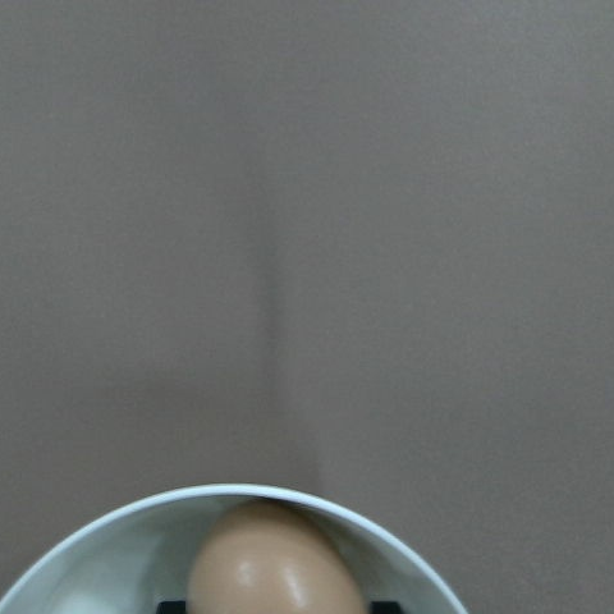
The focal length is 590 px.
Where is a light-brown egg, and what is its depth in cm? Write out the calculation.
Pixel: (266, 562)
Edge pixels: (197, 556), (339, 556)
Apparent size = 339 − 197 = 142 px
Physical size ≈ 3.4 cm
Distance = focal length × physical size / apparent size = 590 × 3.4 / 142 = 14.1 cm
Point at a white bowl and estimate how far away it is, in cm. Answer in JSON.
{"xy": [127, 562], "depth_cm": 16.0}
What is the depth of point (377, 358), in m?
0.175
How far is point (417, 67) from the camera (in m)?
0.182
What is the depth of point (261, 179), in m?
0.178
